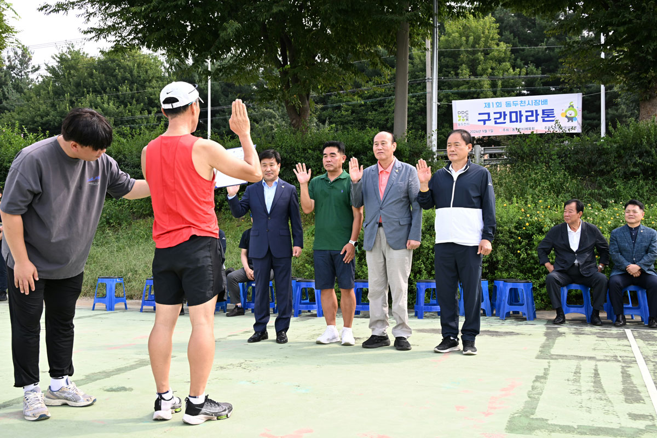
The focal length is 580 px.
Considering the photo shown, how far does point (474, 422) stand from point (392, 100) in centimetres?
3405

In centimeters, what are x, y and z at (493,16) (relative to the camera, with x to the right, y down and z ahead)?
(1150, -1414, 4059)

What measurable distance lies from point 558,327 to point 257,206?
3504 millimetres

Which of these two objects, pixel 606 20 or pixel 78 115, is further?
pixel 606 20

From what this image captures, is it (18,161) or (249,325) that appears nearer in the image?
(18,161)

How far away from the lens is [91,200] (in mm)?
3500

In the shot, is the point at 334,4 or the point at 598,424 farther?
the point at 334,4

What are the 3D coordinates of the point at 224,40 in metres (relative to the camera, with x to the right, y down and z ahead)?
(-2.49, -4.26, 13.89)

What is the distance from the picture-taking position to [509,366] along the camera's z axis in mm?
4395

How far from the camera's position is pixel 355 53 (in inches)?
634

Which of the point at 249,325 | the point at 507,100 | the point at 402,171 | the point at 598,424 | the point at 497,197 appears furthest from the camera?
the point at 507,100

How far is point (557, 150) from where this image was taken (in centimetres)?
1273

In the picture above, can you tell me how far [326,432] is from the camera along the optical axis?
2.90m

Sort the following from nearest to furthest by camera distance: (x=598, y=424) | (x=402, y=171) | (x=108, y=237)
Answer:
1. (x=598, y=424)
2. (x=402, y=171)
3. (x=108, y=237)

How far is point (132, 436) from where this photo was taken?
2.89 m

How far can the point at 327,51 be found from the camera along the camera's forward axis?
15281 mm

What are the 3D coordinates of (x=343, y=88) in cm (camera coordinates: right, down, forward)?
(45, -393, 1755)

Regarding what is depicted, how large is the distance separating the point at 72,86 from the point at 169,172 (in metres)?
39.6

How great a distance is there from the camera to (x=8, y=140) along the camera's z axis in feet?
61.6

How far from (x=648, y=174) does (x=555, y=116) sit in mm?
10828

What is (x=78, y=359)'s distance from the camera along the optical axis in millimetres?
4750

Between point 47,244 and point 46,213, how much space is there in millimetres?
179

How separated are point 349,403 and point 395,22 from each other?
11302mm
